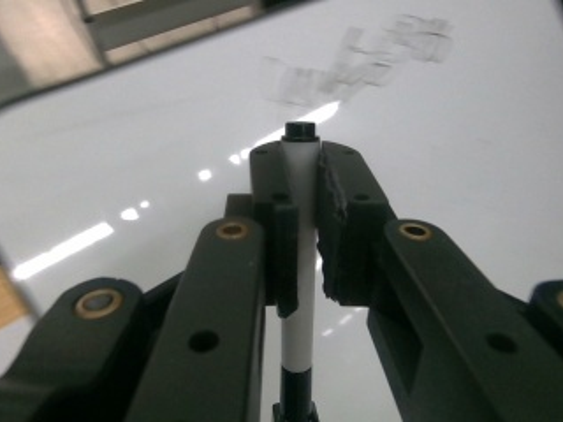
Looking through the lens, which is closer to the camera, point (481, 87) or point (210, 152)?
point (210, 152)

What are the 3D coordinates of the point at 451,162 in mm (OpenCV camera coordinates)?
(105, -30, 236)

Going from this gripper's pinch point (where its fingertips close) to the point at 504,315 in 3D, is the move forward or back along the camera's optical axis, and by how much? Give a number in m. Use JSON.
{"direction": "back", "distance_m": 0.050}

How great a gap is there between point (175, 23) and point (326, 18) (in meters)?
1.65

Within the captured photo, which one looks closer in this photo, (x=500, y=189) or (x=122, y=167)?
(x=122, y=167)

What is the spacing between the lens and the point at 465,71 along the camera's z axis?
9.79 inches

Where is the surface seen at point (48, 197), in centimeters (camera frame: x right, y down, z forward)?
(-10.0, -0.6, 16.1)

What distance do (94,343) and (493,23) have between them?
30.8cm

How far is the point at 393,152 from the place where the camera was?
0.733 feet

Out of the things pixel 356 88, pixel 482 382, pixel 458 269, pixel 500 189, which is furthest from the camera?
pixel 500 189

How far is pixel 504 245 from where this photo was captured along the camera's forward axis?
24.3 centimetres

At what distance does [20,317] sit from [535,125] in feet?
1.48

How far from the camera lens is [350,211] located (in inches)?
3.33

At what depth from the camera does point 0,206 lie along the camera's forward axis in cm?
15.5

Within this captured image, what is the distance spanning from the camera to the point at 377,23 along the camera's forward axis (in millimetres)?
230

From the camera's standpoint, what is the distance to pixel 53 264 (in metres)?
0.16

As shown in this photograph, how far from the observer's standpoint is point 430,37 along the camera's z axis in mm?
242

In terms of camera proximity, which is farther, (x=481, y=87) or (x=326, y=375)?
(x=481, y=87)

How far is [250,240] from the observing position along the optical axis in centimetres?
7.6

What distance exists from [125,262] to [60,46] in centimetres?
161.5

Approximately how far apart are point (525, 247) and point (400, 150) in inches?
4.32

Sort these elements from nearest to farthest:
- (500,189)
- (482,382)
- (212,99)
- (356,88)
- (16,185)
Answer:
(482,382) → (16,185) → (212,99) → (356,88) → (500,189)

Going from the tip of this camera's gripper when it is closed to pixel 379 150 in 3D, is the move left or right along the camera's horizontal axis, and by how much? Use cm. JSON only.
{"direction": "right", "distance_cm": 5.3}

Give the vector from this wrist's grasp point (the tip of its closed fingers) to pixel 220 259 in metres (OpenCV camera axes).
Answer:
(-0.015, 0.014, -0.037)

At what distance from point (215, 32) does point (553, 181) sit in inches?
9.58

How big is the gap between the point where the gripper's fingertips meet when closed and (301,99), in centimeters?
11.5

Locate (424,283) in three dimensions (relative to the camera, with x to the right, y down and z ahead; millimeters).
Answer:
(24, 12, 65)
